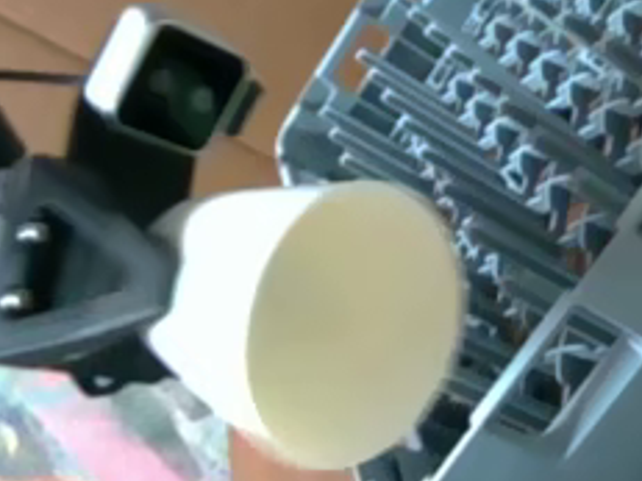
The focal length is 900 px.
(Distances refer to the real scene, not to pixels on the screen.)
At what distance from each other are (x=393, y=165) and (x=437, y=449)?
30.4 centimetres

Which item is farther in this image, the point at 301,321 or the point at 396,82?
the point at 396,82

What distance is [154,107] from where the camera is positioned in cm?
33.5

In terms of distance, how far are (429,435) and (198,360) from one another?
239mm

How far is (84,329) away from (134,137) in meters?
0.090

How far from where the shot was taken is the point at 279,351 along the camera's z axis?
22.4cm

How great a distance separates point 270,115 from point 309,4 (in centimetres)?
12.2

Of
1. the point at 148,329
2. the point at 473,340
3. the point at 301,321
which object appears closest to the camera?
the point at 301,321

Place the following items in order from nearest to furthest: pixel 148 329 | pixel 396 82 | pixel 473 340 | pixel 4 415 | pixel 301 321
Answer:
pixel 301 321 → pixel 148 329 → pixel 473 340 → pixel 396 82 → pixel 4 415

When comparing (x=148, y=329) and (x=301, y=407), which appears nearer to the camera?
(x=301, y=407)

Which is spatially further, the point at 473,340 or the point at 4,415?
the point at 4,415

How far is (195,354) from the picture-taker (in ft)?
0.782

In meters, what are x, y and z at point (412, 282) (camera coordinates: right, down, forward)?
(0.025, 0.011, 0.236)

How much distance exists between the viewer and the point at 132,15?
0.338 m

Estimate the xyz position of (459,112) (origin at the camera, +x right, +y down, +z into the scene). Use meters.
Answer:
(0.108, -0.098, 0.686)

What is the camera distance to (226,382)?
229 mm

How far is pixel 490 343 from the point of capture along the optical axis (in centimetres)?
45.6

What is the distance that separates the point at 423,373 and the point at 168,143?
0.147 metres

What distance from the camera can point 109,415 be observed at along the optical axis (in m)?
1.119

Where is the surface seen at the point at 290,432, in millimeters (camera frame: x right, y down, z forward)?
(-7, 48, 229)

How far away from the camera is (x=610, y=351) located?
34.1 cm

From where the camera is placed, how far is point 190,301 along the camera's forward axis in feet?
0.797

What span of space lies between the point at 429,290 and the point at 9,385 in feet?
3.076
